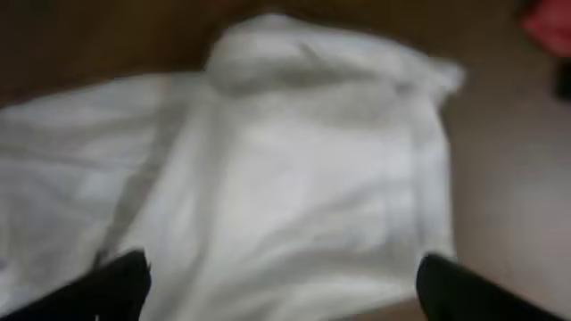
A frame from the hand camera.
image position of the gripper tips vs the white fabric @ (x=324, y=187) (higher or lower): lower
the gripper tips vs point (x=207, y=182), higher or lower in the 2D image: lower
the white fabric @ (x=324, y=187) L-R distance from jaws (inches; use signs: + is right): 1.3
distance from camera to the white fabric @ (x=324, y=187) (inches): 9.5
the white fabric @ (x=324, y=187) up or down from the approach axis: down
